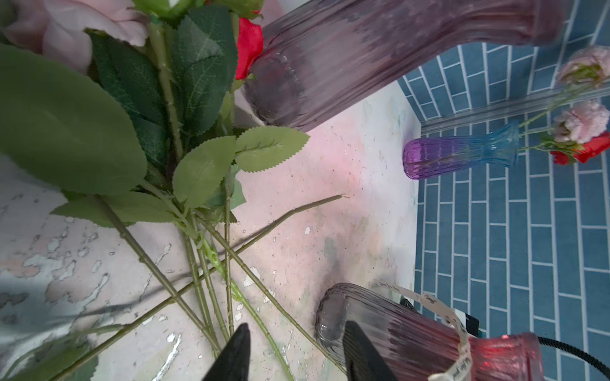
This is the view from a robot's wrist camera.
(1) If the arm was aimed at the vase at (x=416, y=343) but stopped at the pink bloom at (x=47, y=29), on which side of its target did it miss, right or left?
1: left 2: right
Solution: 1
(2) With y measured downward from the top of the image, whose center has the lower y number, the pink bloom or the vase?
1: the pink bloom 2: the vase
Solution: 1
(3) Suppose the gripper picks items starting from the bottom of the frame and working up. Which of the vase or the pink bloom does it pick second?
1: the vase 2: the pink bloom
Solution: 2
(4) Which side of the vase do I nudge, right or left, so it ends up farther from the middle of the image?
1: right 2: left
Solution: 2
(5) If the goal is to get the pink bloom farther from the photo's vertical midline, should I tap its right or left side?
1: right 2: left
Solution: 1
